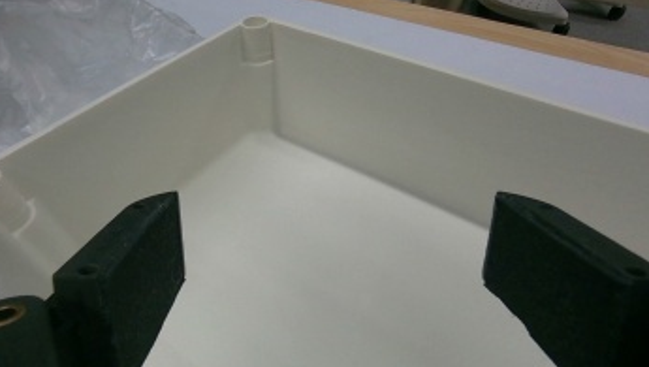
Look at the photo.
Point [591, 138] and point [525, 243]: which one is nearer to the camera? Point [525, 243]
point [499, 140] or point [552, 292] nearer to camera Point [552, 292]
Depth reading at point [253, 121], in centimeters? 28.7 cm
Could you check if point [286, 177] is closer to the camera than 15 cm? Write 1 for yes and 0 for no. 0
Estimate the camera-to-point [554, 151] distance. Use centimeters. 20.0 cm
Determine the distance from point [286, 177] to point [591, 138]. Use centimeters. 16.3 cm
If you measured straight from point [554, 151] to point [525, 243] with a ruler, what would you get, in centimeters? 13.1 cm
